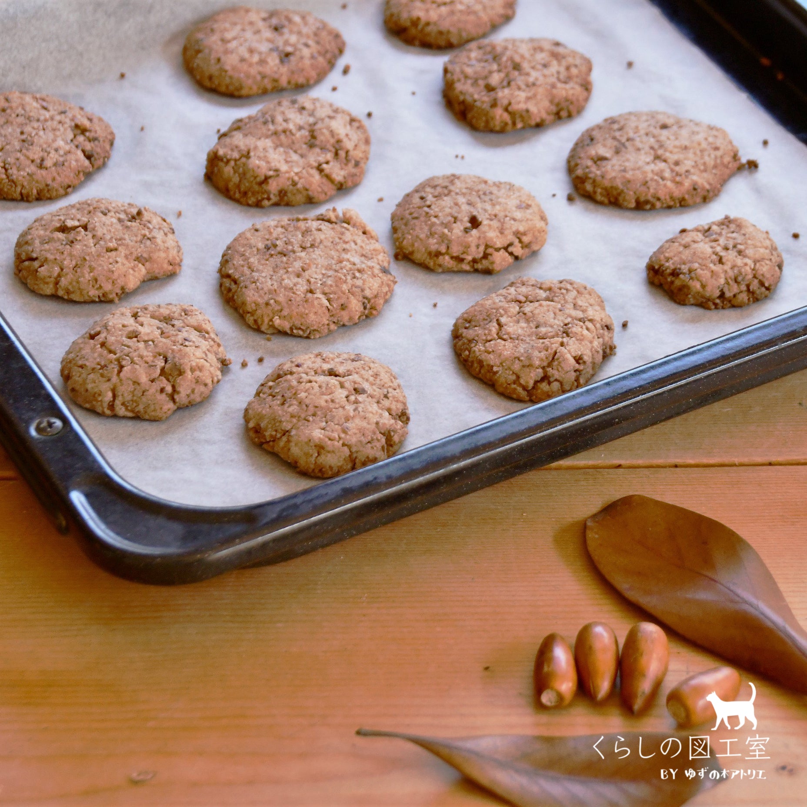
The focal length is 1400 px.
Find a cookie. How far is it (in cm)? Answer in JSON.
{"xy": [306, 274], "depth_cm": 41.4}
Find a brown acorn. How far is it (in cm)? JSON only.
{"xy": [643, 665], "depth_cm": 33.2}
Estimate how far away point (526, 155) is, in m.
0.477
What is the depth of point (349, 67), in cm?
50.9
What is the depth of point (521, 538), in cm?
37.0
